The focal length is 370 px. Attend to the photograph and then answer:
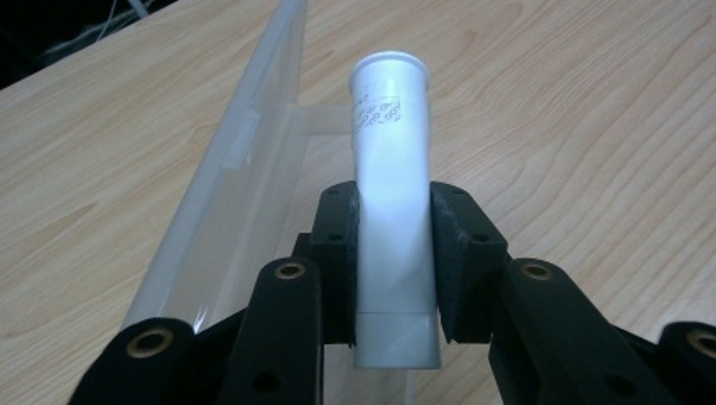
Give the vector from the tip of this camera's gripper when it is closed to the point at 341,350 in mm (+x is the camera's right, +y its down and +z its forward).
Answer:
(-16, 47, 21)

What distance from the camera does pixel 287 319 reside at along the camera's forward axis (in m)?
0.060

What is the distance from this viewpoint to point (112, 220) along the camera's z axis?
0.202 meters

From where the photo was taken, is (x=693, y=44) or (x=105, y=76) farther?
(x=105, y=76)

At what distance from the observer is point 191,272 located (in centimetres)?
8.5

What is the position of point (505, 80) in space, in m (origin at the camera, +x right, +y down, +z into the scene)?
(0.085, -0.071, 0.210)

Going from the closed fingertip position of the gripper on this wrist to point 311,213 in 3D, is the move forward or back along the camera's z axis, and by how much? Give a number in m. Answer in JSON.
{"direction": "forward", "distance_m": 0.066}

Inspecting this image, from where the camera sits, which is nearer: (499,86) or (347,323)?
(347,323)

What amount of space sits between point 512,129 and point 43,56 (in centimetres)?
209.6

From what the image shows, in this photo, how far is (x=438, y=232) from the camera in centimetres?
9.1

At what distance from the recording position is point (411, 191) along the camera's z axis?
94 mm

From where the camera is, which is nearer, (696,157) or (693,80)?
(696,157)

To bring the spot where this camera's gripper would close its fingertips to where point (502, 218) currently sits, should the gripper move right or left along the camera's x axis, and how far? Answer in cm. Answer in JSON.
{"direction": "right", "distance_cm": 5.4}

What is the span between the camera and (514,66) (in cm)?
21.4

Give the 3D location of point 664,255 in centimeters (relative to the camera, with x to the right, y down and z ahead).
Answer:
(11.9, 2.1, 14.1)

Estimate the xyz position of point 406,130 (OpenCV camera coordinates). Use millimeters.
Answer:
(13, -19, 98)

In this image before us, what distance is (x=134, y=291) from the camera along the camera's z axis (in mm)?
174

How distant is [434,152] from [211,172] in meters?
0.127

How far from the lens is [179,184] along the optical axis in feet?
0.682

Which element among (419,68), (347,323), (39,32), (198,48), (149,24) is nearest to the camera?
(347,323)

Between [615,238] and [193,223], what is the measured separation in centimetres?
15.7

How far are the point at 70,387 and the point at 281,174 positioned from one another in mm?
128

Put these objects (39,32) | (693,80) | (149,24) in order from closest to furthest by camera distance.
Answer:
(693,80), (149,24), (39,32)

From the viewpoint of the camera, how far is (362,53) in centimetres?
24.7

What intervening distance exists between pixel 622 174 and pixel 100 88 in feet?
1.140

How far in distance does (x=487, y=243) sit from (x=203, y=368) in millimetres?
58

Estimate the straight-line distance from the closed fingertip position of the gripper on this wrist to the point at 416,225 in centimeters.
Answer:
2.2
